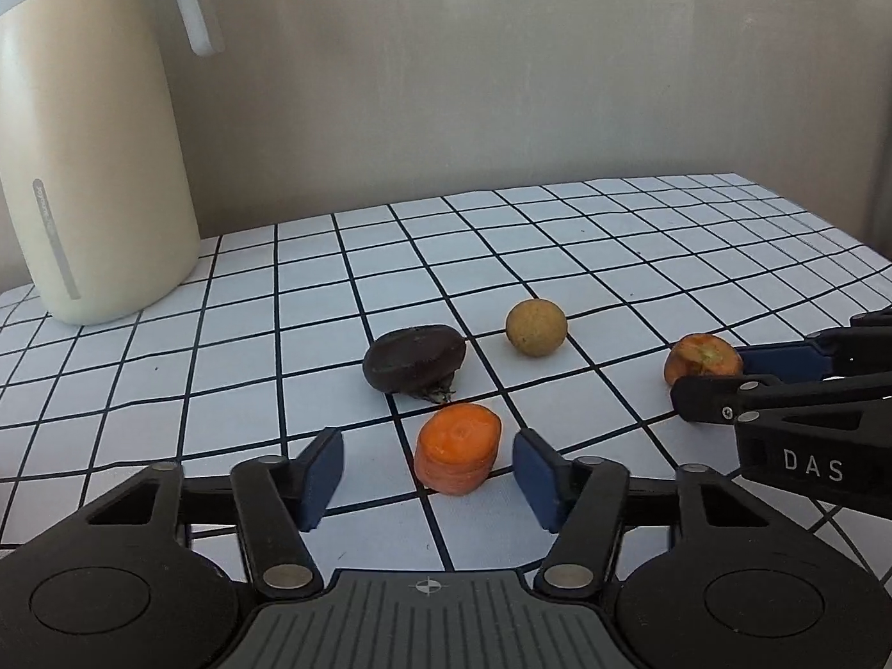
**How distant is the cream thermos jug at pixel x=89, y=159 from the dark wrinkled fruit at pixel x=416, y=362 (cm)? Answer in JSON.**
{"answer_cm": 21.8}

**Could a parallel gripper set to 6.5 cm close around the dark wrinkled fruit? Answer in JSON.**
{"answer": true}

**Please tell me the depth of the cream thermos jug as seen from the camera. Measure in cm. Answer in JSON.**
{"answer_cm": 21.0}

